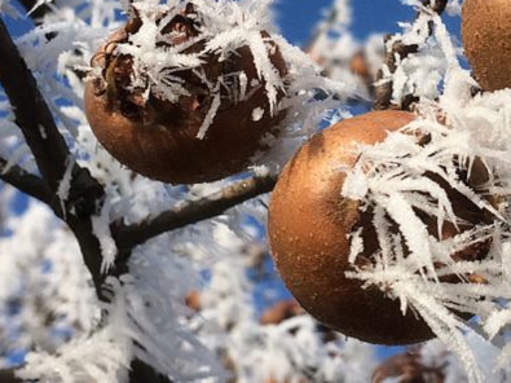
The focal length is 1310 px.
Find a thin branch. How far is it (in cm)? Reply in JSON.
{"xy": [193, 211], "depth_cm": 26.2}
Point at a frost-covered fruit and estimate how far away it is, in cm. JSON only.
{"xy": [330, 232], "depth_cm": 20.0}
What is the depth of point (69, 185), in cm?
26.6
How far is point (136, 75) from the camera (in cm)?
21.7
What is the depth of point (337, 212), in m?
0.200
